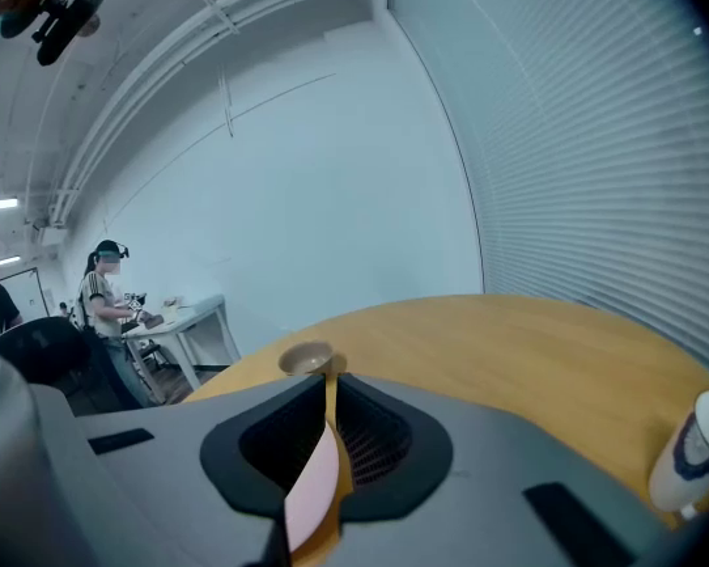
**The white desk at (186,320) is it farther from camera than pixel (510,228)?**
yes

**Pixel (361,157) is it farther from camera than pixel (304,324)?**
no

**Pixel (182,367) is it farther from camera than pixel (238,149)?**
no

